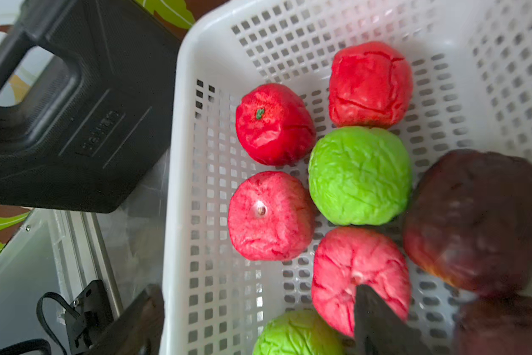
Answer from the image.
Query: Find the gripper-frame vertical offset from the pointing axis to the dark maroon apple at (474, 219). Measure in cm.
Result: 2.1 down
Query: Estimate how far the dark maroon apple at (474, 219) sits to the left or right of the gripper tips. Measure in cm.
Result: 12.2 right
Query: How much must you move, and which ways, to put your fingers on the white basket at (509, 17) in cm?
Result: 15.9 right, 7.2 up, 13.0 forward
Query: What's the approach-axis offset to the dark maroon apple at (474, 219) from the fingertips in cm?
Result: 6.2
